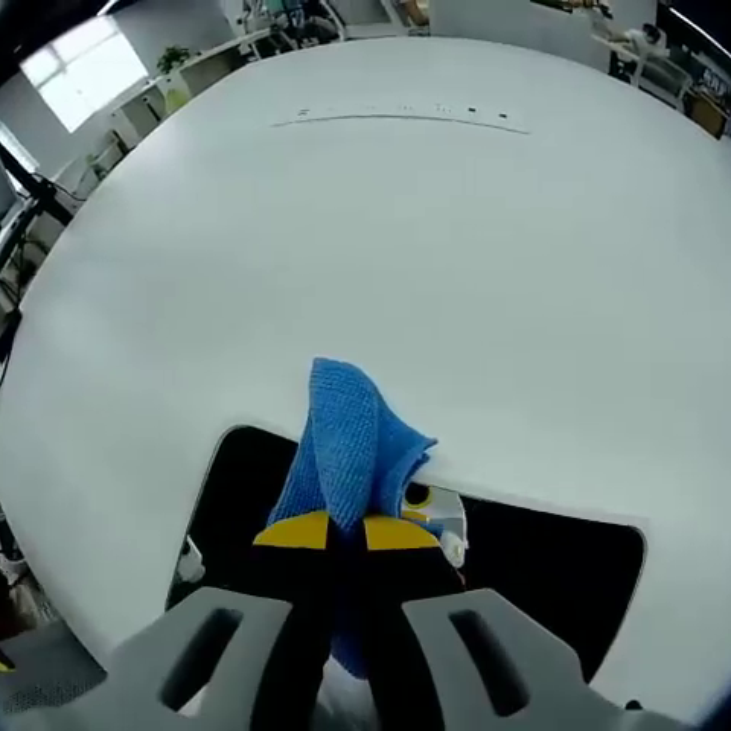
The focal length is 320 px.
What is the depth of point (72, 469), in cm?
18.9
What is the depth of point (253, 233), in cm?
22.2
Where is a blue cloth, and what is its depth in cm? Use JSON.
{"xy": [360, 456], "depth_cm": 10.9}
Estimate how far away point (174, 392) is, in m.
0.18
